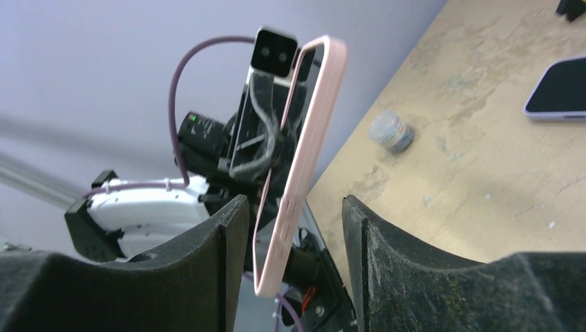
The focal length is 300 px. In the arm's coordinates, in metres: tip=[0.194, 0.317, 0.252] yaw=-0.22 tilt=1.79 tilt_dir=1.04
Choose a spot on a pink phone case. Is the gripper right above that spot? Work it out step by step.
Pink phone case: at (332, 70)
Where the gripper would land: below the image
Gap right in the image ≈ 0.058 m
Gap up in the image ≈ 0.025 m
Image right, in the arm's axes = (cos(yaw), sin(yaw)) = (cos(-0.22), sin(-0.22)) = (0.976, -0.218)
Image up, in the arm's axes = (-sin(yaw), cos(yaw)) = (0.218, 0.976)
Move = gap right × image right + gap up × image up = 0.058 × (0.976, -0.218) + 0.025 × (0.218, 0.976) = (0.062, 0.012) m
Goal = tip + move = (0.194, 0.317) + (0.062, 0.012) = (0.256, 0.329) m
Length of the move = √(0.062² + 0.012²) = 0.063 m
Lined up (within 0.02 m)? 0.063 ≥ 0.02, so no
